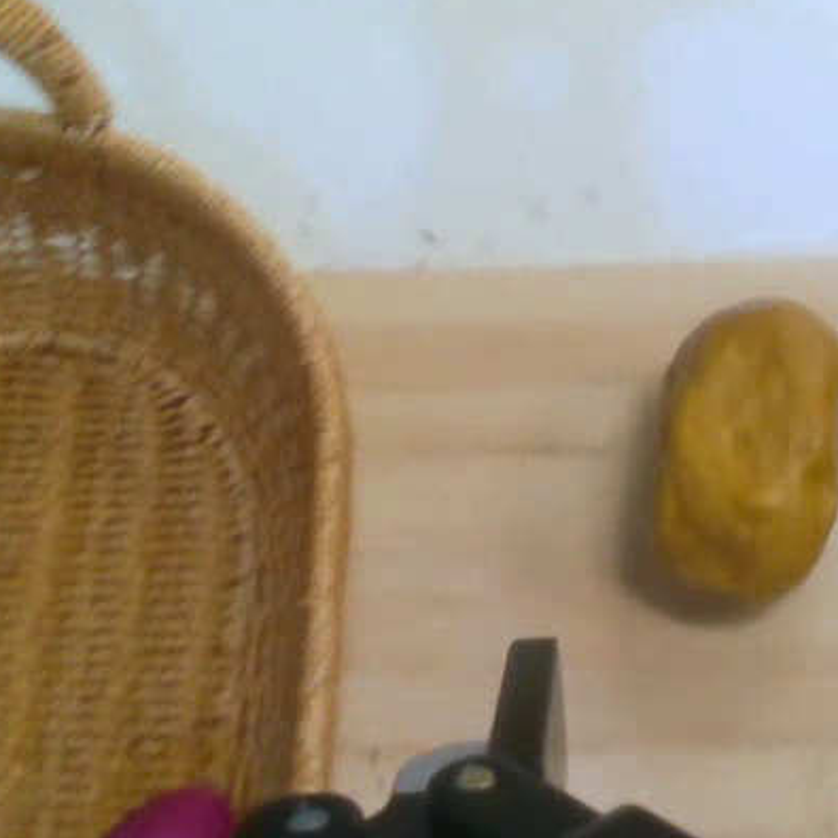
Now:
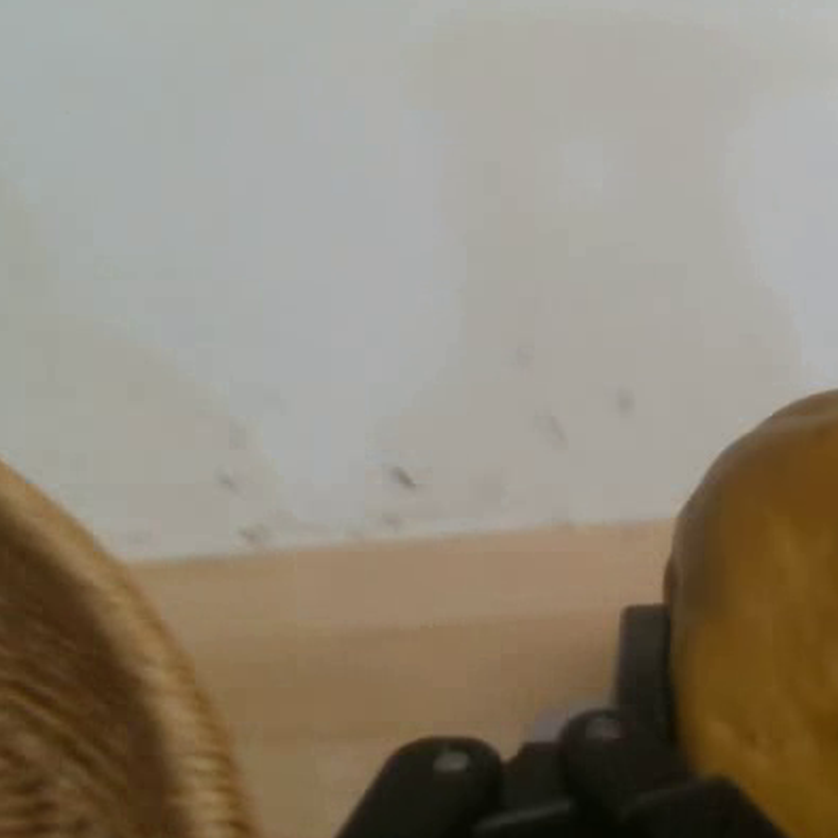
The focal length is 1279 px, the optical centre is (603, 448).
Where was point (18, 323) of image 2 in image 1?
[152, 108]
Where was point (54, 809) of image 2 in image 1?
[191, 419]
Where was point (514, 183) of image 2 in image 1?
[517, 32]
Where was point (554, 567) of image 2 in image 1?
[531, 297]
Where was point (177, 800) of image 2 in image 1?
[306, 358]
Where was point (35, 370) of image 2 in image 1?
[165, 142]
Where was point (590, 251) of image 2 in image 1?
[569, 84]
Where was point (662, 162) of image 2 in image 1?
[625, 24]
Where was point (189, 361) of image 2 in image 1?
[277, 143]
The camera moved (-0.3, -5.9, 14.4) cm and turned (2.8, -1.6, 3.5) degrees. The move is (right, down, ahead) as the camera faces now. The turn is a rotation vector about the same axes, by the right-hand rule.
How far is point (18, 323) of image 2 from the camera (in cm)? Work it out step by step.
Same point in image 1: (152, 108)
Lens distortion: small
Corrected for the turn = (152, 108) rotated by (-2.8, 1.6, -3.5) degrees = (179, 203)
Parallax in x = 179 − 18 = 161 px
Pixels from centre = 179 − 603 = -424 px
Depth = (focal length × move right − pixels from centre × move ahead) ÷ parallax = (1279 × (-0.3) − (-424) × 14.4) ÷ 161 = (-383.7 − (-6105.6)) ÷ 161 = 5721.9 ÷ 161 = 35.5 cm
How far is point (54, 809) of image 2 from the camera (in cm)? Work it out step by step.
Same point in image 1: (191, 419)
Lens distortion: small
Corrected for the turn = (191, 419) rotated by (-2.8, 1.6, -3.5) degrees = (231, 505)
Parallax in y = 505 − 809 = -304 px
Pixels from centre = 505 − 448 = 57 px
Depth = (focal length × move down − pixels from centre × move ahead) ÷ parallax = (1279 × (-5.9) − 57 × 14.4) ÷ (-304) = (-7546.1 − 820.8) ÷ (-304) = -8366.9 ÷ (-304) = 27.5 cm
